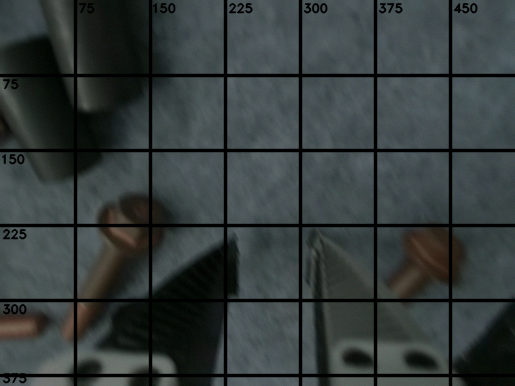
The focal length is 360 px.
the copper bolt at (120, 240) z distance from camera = 11 centimeters
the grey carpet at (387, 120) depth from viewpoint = 10 centimeters
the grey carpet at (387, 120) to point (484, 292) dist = 8 centimeters
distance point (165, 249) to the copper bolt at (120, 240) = 2 centimeters
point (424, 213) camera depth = 12 centimeters
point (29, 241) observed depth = 12 centimeters
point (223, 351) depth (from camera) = 15 centimeters
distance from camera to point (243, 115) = 10 centimeters
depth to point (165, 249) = 13 centimeters
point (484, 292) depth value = 14 centimeters
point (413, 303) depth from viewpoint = 14 centimeters
